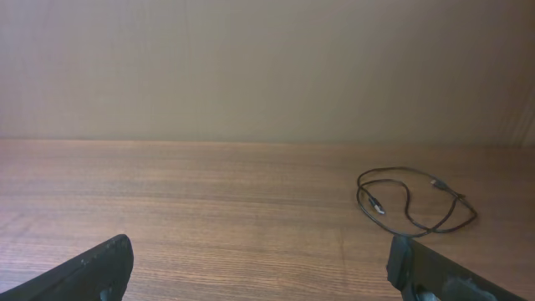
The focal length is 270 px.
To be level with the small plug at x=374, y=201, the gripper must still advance 11.0 in.
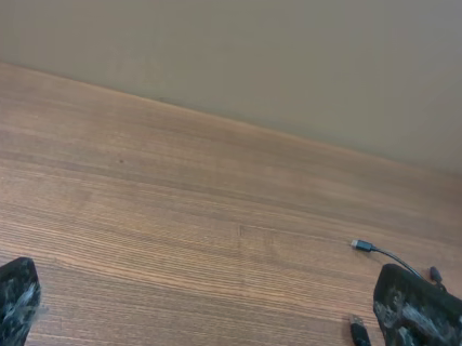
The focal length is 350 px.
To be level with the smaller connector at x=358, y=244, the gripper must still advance 9.8 in.
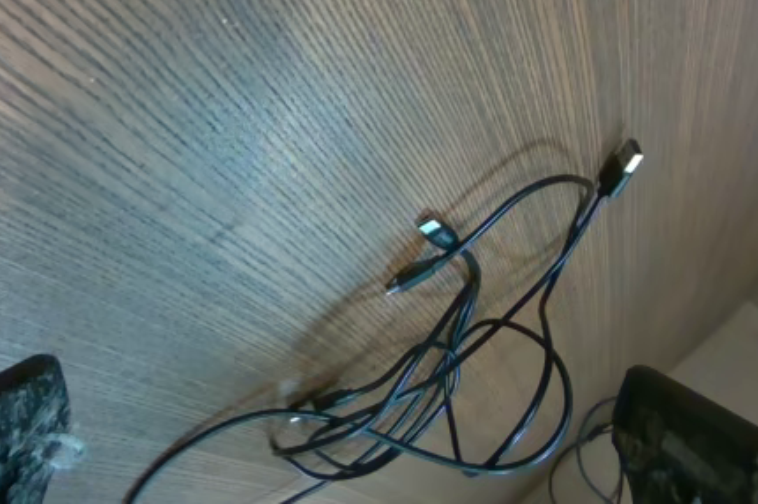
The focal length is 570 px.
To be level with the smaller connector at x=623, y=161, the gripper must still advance 7.7 in.
